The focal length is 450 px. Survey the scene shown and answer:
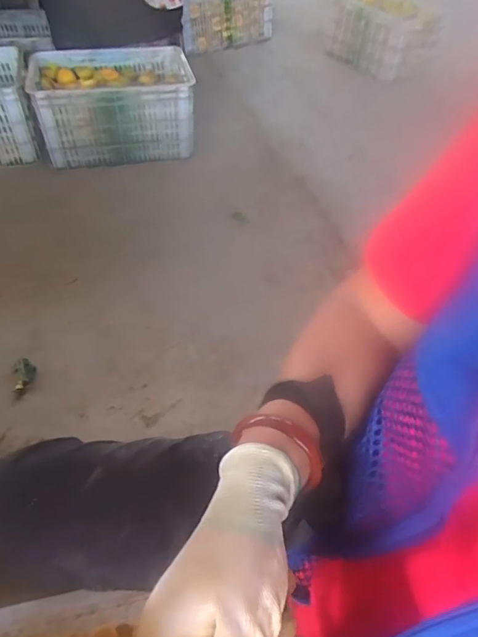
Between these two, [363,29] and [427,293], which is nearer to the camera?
[427,293]

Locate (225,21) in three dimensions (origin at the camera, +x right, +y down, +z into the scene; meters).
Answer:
(-0.066, -1.473, 2.226)

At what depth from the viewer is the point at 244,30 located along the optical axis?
2.28 m

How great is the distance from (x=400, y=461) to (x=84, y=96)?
4.952 ft

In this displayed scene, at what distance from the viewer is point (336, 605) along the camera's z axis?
0.975 ft

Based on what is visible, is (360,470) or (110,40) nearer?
(360,470)

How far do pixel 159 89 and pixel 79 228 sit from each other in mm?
534

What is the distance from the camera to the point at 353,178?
4.921 feet

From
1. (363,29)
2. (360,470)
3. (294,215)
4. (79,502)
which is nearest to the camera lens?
(360,470)

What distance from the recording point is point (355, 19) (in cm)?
215.7

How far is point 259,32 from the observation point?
2.28 metres

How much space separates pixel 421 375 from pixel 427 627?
0.12 meters

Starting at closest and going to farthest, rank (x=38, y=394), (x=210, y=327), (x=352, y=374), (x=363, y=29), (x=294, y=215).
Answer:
1. (x=352, y=374)
2. (x=38, y=394)
3. (x=210, y=327)
4. (x=294, y=215)
5. (x=363, y=29)

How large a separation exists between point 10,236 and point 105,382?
0.63m

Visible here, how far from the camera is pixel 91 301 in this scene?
111.7 cm

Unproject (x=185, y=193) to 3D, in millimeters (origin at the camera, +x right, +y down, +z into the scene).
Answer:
(-173, -401, 1434)

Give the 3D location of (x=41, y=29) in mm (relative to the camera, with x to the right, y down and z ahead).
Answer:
(-844, -1234, 1916)

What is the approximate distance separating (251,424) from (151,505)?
0.15 meters

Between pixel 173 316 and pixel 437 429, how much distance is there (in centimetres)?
95.2

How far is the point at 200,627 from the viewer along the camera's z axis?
0.710 ft

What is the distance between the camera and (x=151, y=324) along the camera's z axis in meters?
1.11

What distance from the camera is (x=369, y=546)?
279mm

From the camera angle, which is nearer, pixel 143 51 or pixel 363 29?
pixel 143 51
